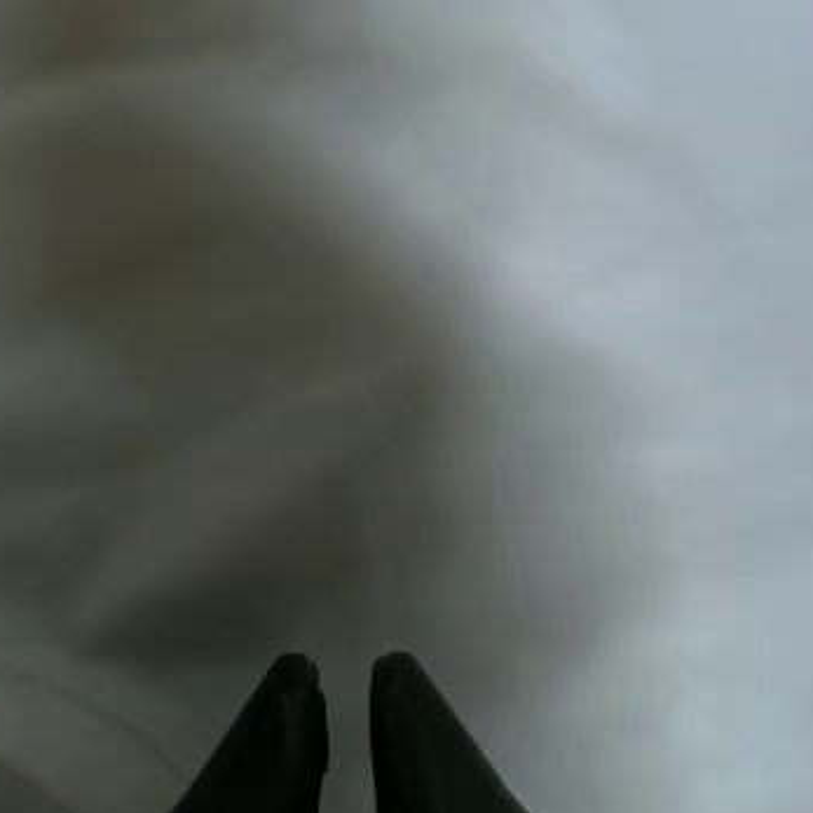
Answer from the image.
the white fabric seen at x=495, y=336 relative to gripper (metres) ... right: 0.02, then up: 0.03, then forward: 0.04
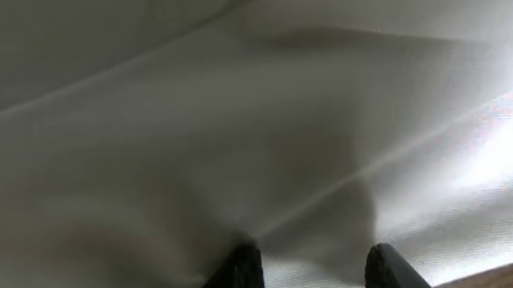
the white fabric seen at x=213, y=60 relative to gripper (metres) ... left: 0.02, then up: 0.04, then forward: 0.01
